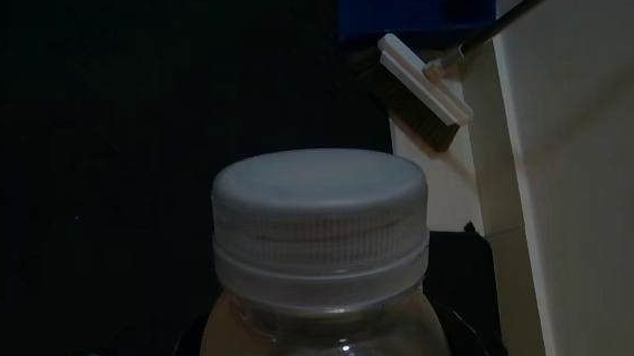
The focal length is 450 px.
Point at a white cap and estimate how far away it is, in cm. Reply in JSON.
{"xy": [321, 230], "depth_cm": 6.1}
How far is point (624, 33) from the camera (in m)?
0.325
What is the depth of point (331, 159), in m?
0.074
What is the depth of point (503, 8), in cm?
43.3
